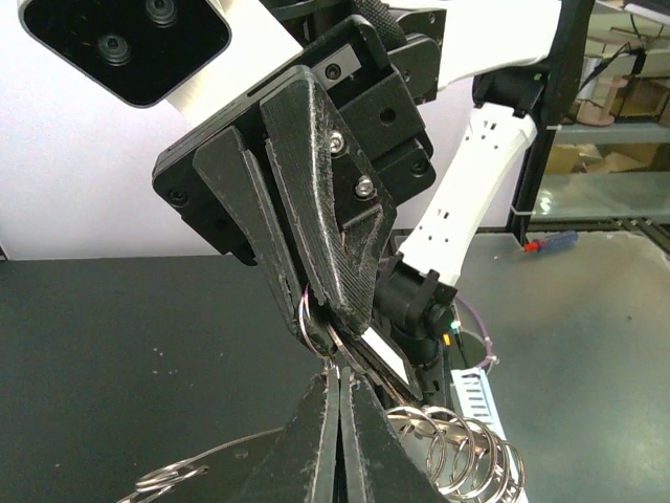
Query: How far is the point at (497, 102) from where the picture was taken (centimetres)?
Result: 43.1 cm
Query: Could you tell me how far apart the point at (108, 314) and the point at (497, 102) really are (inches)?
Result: 23.8 in
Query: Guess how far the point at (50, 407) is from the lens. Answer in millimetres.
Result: 491 mm
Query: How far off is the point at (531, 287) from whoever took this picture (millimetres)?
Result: 656 mm
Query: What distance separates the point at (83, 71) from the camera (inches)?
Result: 4.6 in
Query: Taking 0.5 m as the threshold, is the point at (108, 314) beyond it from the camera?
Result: Yep
